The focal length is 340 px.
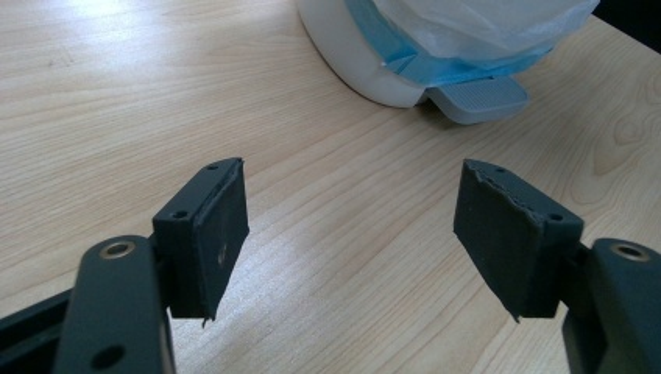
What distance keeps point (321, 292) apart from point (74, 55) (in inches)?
8.32

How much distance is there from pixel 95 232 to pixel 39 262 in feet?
0.074

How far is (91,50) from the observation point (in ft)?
0.708

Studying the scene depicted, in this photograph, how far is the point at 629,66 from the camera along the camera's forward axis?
1.202 feet

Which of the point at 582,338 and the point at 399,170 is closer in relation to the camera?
the point at 582,338

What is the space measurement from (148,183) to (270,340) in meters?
0.100

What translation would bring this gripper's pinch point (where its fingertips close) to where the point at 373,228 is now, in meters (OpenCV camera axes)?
(0.013, 0.020, 0.073)

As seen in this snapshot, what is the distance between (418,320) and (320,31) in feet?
0.669

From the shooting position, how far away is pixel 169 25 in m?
0.245

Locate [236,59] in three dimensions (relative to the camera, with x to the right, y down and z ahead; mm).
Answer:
(-67, -90, 239)

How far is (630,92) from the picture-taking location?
1.094 feet

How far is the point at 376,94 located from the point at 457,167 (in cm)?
7.4

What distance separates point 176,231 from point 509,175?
87mm

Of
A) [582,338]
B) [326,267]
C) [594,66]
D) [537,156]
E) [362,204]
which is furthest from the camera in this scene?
[594,66]

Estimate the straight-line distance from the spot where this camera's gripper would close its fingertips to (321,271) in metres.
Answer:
0.068

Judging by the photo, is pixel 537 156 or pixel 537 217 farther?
pixel 537 156

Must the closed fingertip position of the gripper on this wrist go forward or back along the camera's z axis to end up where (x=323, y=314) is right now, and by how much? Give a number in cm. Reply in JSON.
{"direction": "forward", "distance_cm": 4.2}

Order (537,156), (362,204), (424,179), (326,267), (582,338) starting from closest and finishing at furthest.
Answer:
1. (582,338)
2. (326,267)
3. (362,204)
4. (424,179)
5. (537,156)

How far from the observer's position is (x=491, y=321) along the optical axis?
0.551 feet

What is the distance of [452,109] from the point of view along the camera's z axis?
214mm

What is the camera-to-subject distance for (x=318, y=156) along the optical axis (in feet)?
0.672

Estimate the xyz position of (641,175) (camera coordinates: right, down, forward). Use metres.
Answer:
(0.242, -0.009, 0.261)

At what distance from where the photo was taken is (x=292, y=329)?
0.148 m

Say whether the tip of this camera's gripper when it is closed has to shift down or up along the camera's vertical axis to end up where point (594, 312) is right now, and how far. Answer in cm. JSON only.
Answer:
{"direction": "down", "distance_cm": 2.2}

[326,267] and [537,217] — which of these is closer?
[537,217]

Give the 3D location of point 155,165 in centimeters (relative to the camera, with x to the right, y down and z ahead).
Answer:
(-9.3, -1.1, 17.9)

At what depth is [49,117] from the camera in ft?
0.597
